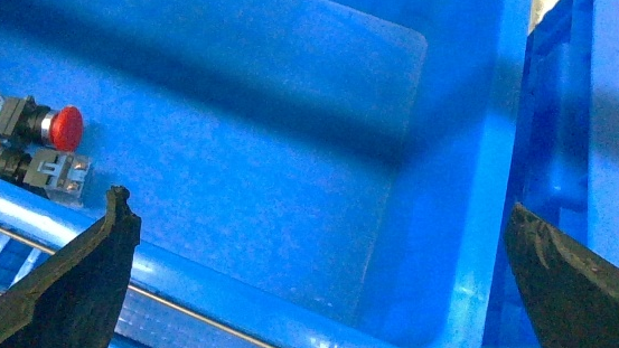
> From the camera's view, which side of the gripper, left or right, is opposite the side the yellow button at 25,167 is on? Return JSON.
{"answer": "right"}
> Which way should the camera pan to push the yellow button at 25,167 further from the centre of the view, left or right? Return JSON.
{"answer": "right"}
